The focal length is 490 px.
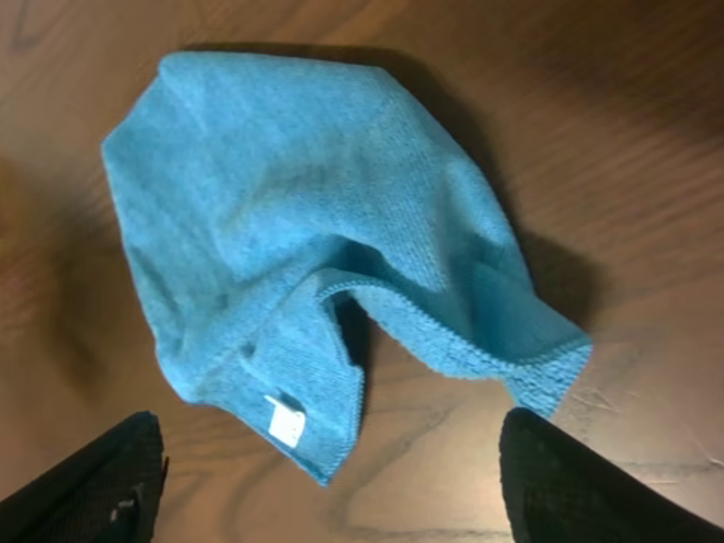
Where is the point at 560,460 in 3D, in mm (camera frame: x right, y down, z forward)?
(29, 28, 75)

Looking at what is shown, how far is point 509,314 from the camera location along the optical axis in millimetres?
186

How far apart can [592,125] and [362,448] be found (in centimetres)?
18.8

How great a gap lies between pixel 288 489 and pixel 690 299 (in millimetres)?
230

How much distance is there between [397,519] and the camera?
0.837ft

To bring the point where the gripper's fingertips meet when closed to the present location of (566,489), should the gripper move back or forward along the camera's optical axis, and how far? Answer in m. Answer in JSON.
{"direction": "back", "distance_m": 0.025}

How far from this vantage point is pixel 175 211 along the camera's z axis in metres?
0.313

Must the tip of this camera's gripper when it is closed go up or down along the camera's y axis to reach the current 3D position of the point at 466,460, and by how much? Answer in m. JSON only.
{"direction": "down", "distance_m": 0.054}

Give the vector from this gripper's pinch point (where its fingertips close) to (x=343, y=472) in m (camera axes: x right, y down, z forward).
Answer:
(-0.003, 0.077, 0.177)

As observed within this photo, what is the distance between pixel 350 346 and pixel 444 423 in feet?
0.201

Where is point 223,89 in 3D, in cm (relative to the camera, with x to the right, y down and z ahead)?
(-8.0, -10.5, 27.6)

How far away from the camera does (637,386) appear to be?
19.6 centimetres

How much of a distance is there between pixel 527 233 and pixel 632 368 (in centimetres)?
6.6

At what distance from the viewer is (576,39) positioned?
0.198 meters

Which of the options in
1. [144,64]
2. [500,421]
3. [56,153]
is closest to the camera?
[500,421]

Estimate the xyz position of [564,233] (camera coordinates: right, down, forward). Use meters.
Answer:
(0.082, -0.016, 0.205)

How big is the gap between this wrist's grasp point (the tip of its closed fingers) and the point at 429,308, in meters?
0.095

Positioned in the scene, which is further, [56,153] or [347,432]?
[56,153]

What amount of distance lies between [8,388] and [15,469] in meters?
0.088

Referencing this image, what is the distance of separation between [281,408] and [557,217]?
0.179 m

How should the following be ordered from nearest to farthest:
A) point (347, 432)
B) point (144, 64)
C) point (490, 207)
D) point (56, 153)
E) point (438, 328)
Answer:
1. point (438, 328)
2. point (490, 207)
3. point (347, 432)
4. point (144, 64)
5. point (56, 153)

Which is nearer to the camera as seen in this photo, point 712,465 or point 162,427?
point 712,465

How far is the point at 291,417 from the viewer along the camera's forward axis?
0.911 feet

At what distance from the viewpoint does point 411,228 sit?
0.622 feet

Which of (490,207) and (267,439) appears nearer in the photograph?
(490,207)

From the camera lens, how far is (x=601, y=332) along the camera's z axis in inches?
7.92

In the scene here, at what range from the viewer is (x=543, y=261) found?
21.0 centimetres
